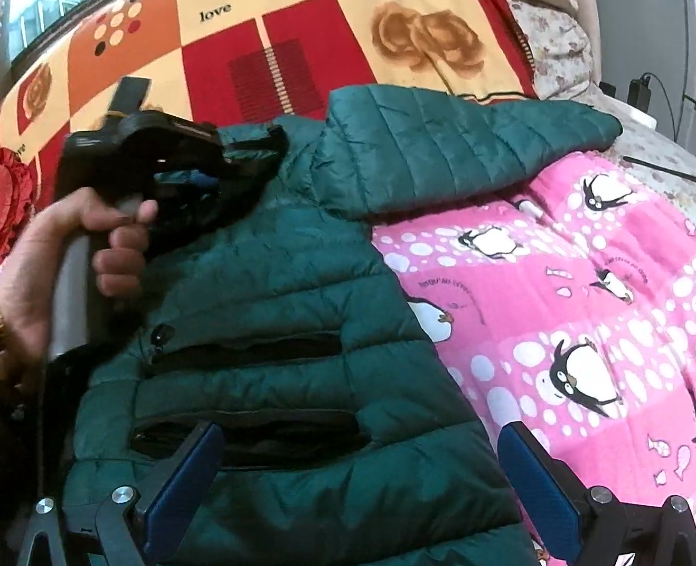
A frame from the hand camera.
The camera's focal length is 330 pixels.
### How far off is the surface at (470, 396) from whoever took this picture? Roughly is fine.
Roughly 152 millimetres from the viewpoint.

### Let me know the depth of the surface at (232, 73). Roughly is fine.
It's roughly 407 millimetres from the lens.

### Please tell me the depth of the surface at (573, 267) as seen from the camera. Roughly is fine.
Close to 222 millimetres.

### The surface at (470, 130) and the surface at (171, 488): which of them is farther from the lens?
The farther one is the surface at (470, 130).

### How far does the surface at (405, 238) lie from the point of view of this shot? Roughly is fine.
Depth: 274 millimetres.

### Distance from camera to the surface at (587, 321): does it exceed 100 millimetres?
yes

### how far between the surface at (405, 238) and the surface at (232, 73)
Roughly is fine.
My estimate is 391 millimetres.

